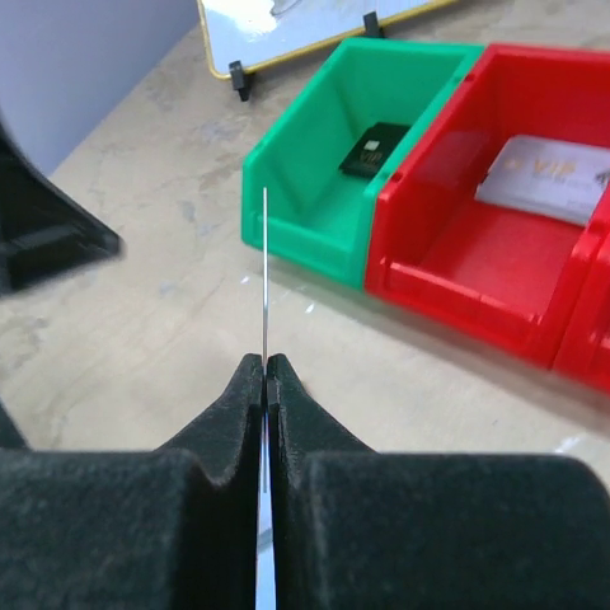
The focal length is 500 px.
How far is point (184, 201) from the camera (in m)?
0.515
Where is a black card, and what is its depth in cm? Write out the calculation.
Pixel: (378, 142)
Endpoints: (354, 175), (391, 123)
Size in pixels = sqrt((391 - 354)^2 + (175 - 123)^2) = 64 px
True size ≈ 5.7 cm
Distance = focal length * true size / size in pixels = 500 * 5.7 / 64 = 44.5 cm
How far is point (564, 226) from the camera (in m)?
0.321
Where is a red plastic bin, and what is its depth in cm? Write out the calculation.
Pixel: (496, 272)
Endpoints: (444, 321), (579, 51)
Size in pixels = sqrt((579 - 444)^2 + (321 - 51)^2) = 302 px
True size ≈ 17.9 cm
Distance = focal length * true size / size in pixels = 500 * 17.9 / 302 = 29.6 cm
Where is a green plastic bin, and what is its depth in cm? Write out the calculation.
Pixel: (371, 81)
Endpoints: (286, 258), (396, 42)
Size in pixels = sqrt((396 - 286)^2 + (258 - 42)^2) = 242 px
True size ≈ 18.2 cm
Distance = focal length * true size / size in pixels = 500 * 18.2 / 242 = 37.6 cm
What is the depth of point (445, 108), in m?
0.314
